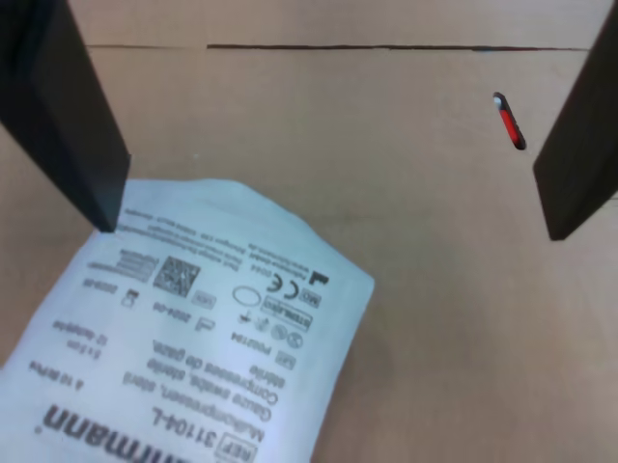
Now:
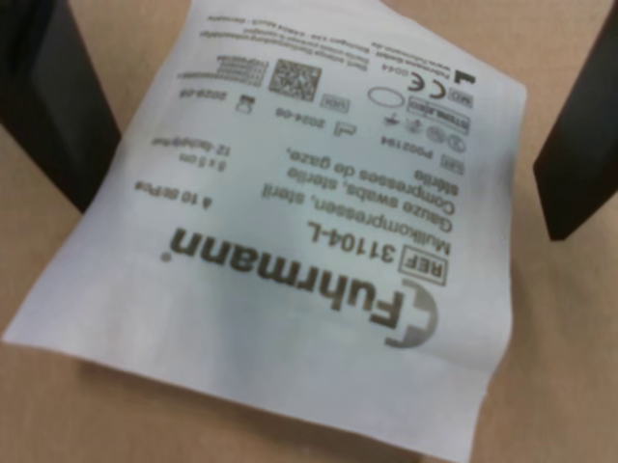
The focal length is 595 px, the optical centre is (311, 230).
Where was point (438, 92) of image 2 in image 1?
[292, 292]
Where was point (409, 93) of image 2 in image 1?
[267, 293]
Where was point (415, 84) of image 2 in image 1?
[274, 284]
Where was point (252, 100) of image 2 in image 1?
[136, 295]
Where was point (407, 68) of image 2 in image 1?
[272, 270]
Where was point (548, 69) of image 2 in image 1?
[426, 224]
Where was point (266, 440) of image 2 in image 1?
out of view
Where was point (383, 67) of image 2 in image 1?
[252, 267]
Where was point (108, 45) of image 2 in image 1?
[45, 204]
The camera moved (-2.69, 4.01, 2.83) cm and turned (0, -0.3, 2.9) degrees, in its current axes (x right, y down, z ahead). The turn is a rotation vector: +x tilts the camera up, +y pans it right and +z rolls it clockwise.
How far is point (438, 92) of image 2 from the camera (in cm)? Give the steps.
Match in image 1: (292, 292)
Lens distortion: small
Without the rotation = (292, 292) rotated by (0, 0.3, -2.9) degrees = (298, 293)
Disparity in y = 293 - 92 = 201 px
Pixels from centre = 293 - 230 = 63 px
Depth = (focal length × move down - pixels from centre × move ahead) / disparity = (595 × 4.01 - 63 × 2.83) / 201 = (2385.95 - 178.29) / 201 = 2207.66 / 201 = 11.0 cm
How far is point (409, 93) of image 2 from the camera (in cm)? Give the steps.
Match in image 1: (267, 293)
Lens distortion: small
Without the rotation = (267, 293) rotated by (0, 0.3, -2.9) degrees = (273, 295)
Disparity in y = 295 - 93 = 202 px
Pixels from centre = 295 - 230 = 65 px
Depth = (focal length × move down - pixels from centre × move ahead) / disparity = (595 × 4.01 - 65 × 2.83) / 202 = (2385.95 - 183.95) / 202 = 2202 / 202 = 10.9 cm
